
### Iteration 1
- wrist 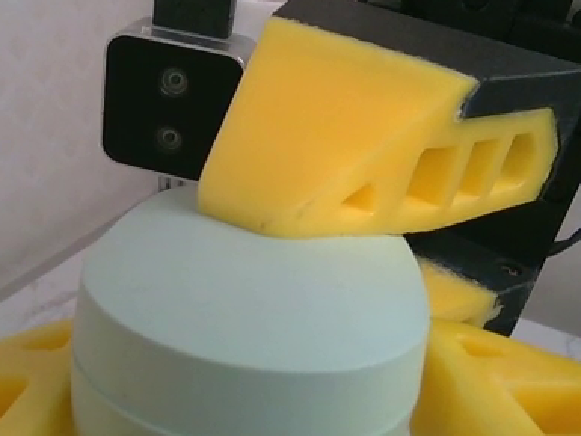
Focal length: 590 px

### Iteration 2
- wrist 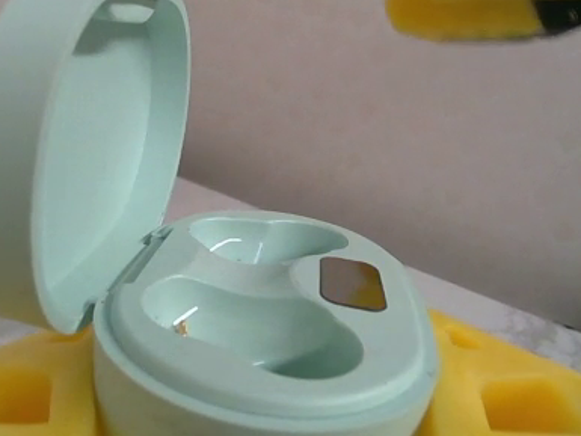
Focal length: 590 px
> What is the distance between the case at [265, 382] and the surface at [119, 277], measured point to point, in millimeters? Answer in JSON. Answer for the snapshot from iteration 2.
{"answer_mm": 29}
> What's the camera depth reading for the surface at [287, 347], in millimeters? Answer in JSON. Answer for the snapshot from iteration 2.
{"answer_mm": 70}
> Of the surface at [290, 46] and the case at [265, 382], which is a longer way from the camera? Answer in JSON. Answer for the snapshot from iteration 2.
{"answer": "surface at [290, 46]"}
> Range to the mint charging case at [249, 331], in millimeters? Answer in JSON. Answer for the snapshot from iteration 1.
{"answer_mm": 55}
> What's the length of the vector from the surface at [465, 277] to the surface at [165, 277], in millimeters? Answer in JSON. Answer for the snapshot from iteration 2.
{"answer_mm": 763}
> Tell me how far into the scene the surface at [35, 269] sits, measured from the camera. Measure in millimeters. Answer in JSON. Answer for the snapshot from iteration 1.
{"answer_mm": 711}
